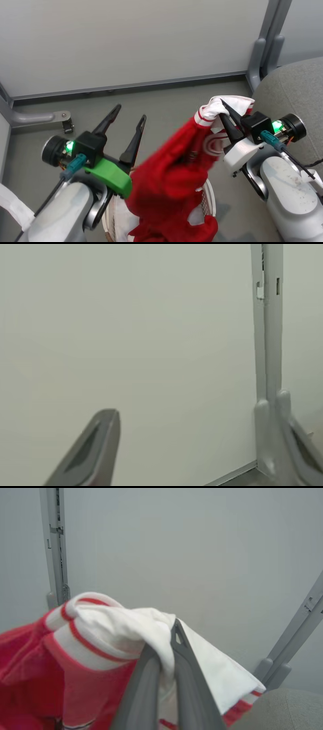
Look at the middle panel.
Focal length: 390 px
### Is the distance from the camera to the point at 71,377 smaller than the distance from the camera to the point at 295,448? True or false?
False

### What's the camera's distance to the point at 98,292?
~623 millimetres

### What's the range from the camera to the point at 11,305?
~565 millimetres

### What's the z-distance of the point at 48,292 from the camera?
~586 millimetres

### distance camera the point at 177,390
~739 millimetres

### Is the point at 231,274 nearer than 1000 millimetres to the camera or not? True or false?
True

